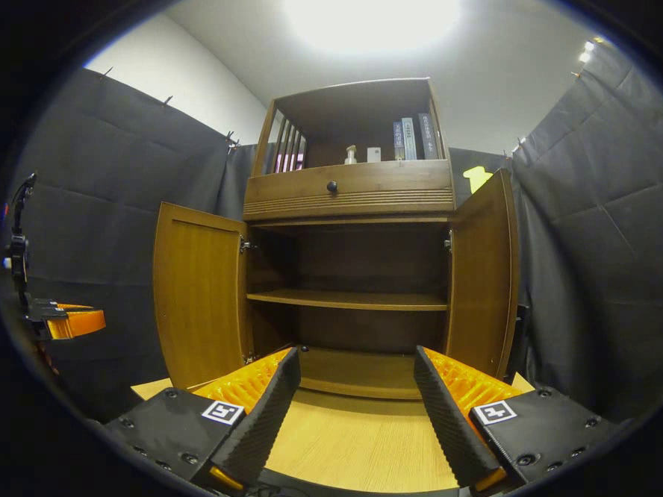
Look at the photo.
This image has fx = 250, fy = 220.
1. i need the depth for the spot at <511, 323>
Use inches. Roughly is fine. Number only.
7
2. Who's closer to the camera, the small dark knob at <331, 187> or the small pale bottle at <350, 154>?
small dark knob
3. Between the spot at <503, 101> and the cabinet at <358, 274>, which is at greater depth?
spot at <503, 101>
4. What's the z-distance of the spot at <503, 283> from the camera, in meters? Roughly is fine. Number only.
0.21
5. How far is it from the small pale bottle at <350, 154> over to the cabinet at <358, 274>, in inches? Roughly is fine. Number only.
19
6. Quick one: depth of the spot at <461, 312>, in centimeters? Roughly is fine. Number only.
37
